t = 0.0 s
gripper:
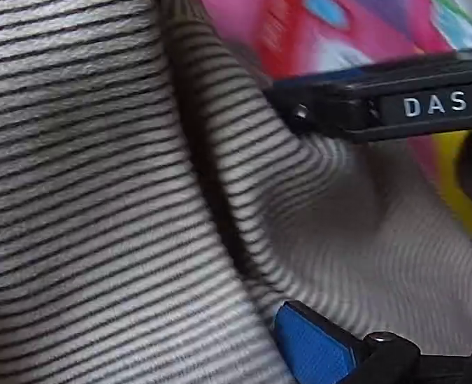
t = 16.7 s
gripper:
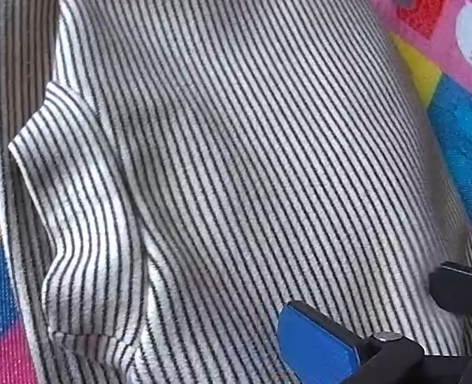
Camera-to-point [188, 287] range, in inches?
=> 6.8 in
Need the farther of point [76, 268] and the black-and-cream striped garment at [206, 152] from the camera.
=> The black-and-cream striped garment at [206, 152]
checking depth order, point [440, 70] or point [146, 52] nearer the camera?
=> Point [146, 52]
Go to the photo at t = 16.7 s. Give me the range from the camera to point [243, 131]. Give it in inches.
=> 8.2 in
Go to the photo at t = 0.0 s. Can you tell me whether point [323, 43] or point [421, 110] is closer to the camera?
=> Point [421, 110]
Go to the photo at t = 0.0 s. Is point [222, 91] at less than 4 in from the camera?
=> No
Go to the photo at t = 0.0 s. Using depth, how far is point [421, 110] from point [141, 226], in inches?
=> 3.8 in
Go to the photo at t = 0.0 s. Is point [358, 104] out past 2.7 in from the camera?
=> Yes
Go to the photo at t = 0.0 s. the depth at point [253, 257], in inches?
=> 6.0 in
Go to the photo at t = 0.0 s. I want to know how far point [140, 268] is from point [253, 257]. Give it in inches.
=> 1.4 in
